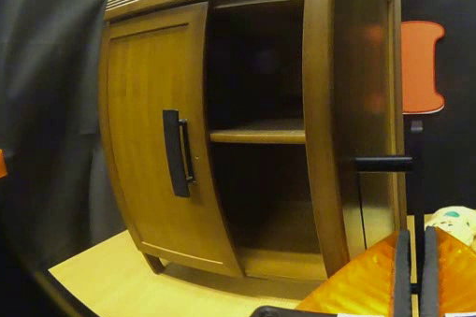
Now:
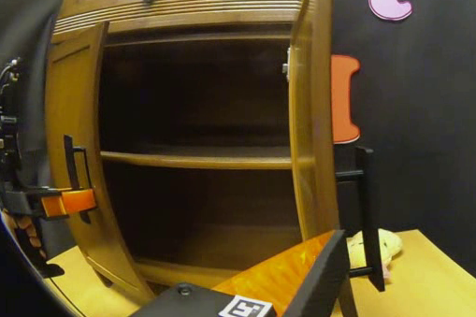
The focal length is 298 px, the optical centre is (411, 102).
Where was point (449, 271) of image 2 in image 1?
out of view
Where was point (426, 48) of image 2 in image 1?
out of view
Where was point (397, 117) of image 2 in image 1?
out of view
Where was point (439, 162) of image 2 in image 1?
out of view
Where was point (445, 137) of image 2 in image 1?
out of view
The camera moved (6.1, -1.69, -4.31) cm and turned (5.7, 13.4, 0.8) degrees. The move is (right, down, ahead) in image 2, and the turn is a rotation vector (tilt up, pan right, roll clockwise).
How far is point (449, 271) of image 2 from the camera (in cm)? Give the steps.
In image 1: out of view, so can't triangulate
Depth ≈ 67.6 cm
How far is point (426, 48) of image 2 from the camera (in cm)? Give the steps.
In image 1: out of view, so can't triangulate
Depth ≈ 110.7 cm
